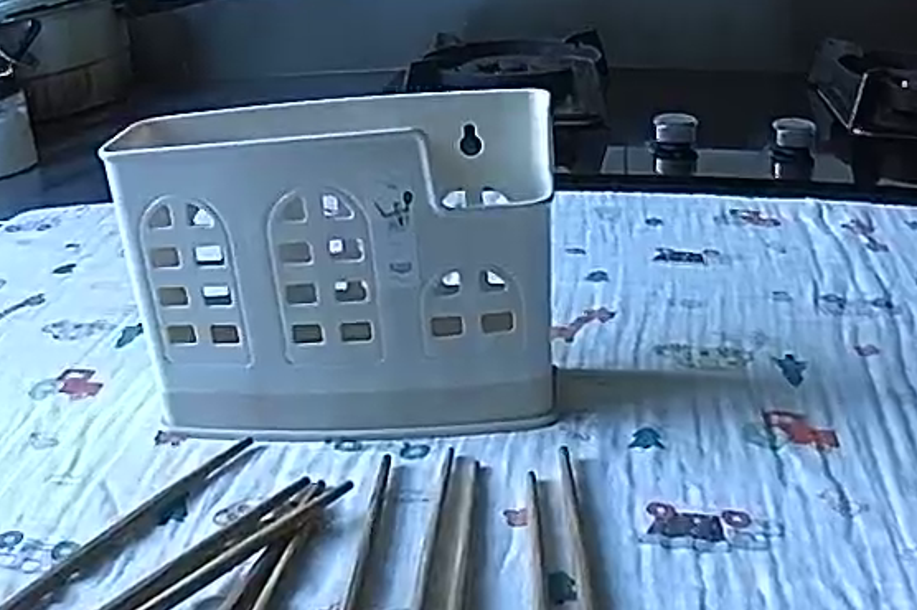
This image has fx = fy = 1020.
- the white utensil holder measured width: 7 in
- the stove located at 874,121 depth estimate: 35 in
- viewer distance to the white utensil holder: 17 in
- Distance (the white utensil holder located at 343,269, the stove located at 874,121): 27 in
